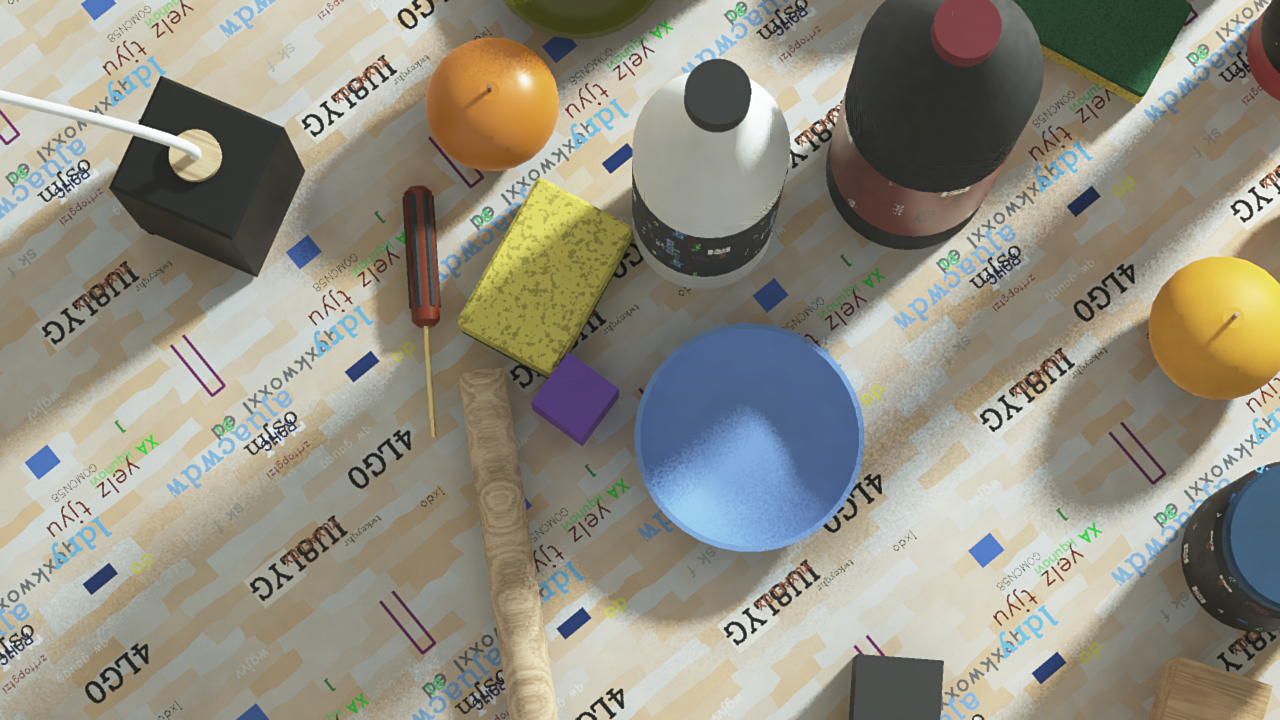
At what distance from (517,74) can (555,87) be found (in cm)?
3.0

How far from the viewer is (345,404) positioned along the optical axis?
1700 millimetres

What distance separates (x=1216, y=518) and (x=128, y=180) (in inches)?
22.49

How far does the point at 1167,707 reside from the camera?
1.629 meters

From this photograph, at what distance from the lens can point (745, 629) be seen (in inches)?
66.26

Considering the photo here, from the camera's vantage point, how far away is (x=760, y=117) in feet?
4.915

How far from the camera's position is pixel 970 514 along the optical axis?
1.693m

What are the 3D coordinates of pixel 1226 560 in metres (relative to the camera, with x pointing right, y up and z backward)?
(0.291, -0.099, -1.582)

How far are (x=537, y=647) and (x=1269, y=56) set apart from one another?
19.51 inches

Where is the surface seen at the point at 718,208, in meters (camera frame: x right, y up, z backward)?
(0.037, 0.072, -1.515)

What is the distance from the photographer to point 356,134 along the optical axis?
67.77 inches

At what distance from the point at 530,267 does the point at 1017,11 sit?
1.064ft

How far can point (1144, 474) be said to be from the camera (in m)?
1.696

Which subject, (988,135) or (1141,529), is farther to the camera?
(1141,529)

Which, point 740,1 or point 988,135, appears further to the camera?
point 740,1

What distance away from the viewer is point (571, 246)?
168.1 centimetres
